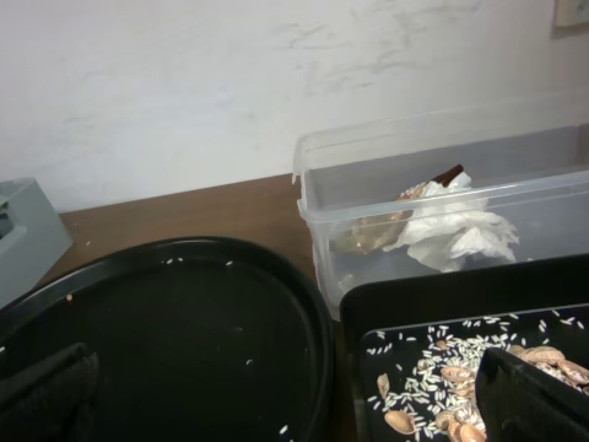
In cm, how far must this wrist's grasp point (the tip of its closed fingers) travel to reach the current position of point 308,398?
19.9

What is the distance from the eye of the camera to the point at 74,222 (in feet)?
2.02

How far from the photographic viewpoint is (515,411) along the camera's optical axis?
0.263 feet

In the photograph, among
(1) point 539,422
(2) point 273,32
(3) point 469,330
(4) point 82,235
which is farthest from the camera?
(4) point 82,235

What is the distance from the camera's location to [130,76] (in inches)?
21.84

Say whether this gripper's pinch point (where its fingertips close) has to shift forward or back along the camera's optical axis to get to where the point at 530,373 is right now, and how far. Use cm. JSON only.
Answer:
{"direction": "back", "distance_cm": 1.7}

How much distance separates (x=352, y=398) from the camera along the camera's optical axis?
0.27 meters

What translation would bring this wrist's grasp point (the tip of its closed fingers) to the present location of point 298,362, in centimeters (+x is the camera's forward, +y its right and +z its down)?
(20.7, 0.6, 7.3)

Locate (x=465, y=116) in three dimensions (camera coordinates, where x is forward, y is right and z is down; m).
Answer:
(0.425, 0.181, -0.111)

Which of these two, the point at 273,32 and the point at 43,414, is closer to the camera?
the point at 43,414

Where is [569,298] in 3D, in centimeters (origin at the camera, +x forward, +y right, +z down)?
(30.4, 20.8, 5.9)

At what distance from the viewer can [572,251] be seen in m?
0.30

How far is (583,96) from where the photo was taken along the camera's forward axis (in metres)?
0.41

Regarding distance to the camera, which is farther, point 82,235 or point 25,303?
point 82,235

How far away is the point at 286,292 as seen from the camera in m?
0.37

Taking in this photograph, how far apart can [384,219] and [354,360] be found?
0.11 m

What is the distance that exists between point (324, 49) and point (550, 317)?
1.355ft

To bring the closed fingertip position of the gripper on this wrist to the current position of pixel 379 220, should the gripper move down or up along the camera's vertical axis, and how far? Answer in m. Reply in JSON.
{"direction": "up", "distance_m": 0.035}

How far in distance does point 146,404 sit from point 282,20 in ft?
1.54

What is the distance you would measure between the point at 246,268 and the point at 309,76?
0.29 m

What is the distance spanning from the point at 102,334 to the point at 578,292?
1.327 feet

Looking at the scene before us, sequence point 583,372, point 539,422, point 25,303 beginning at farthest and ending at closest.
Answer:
point 25,303, point 583,372, point 539,422

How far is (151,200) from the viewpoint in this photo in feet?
2.09

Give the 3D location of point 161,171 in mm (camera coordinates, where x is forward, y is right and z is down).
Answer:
(626, -211, -79)

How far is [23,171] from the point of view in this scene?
0.63 metres

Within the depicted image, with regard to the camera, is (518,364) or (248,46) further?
(248,46)

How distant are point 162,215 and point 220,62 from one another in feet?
0.77
